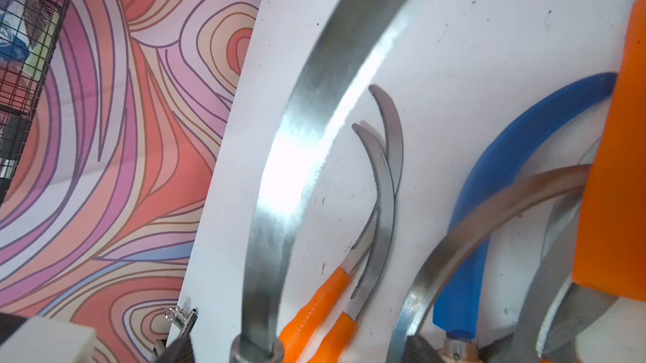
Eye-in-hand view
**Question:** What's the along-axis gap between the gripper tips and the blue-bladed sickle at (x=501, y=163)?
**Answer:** Around 12.0 cm forward.

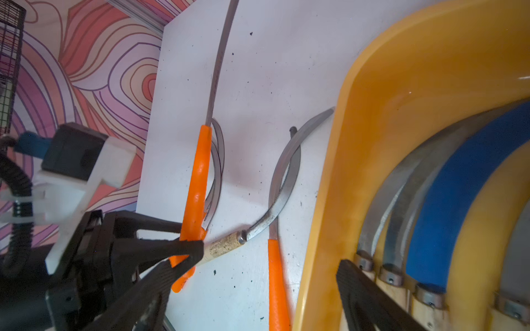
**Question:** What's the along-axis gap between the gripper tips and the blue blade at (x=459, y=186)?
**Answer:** Around 5.9 cm forward.

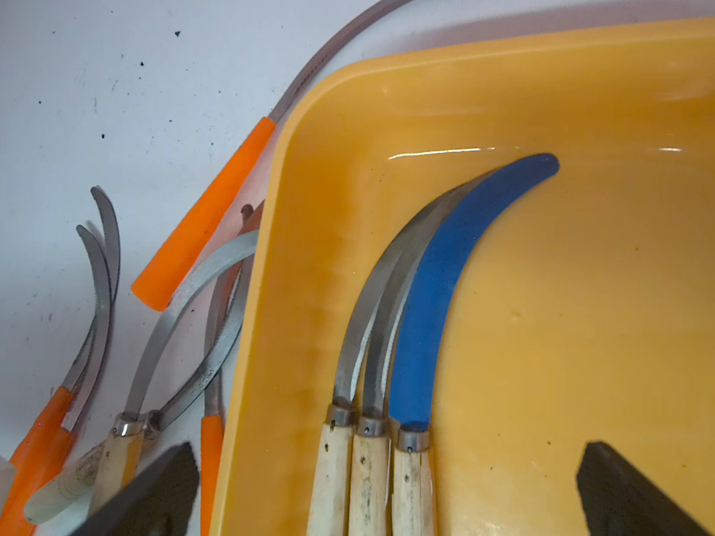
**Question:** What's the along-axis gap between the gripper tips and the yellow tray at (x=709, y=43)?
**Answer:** Around 11.0 cm forward.

